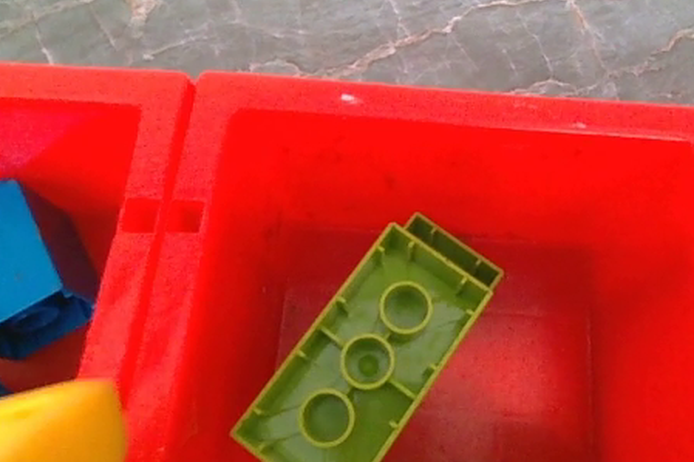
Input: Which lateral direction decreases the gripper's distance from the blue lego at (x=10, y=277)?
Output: Left.
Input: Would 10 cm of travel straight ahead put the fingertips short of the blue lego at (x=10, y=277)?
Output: No.
